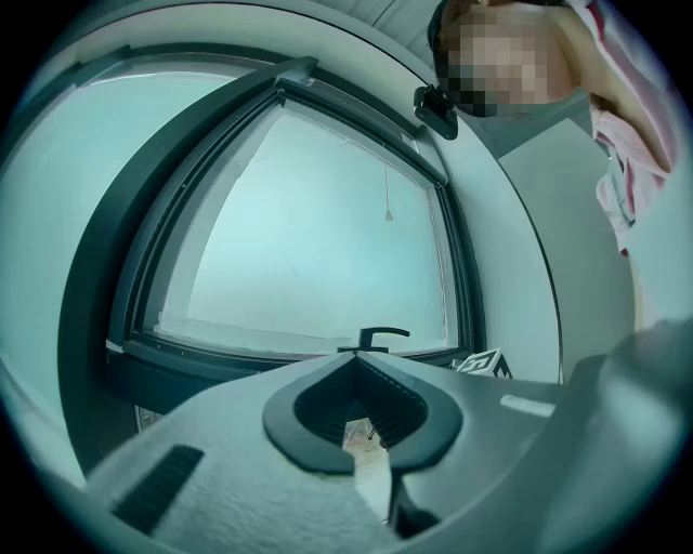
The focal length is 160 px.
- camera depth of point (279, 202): 33.8 centimeters
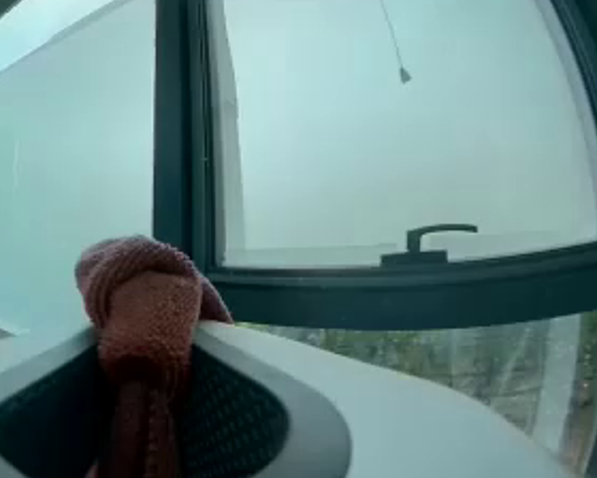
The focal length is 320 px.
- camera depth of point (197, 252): 69.6 centimeters
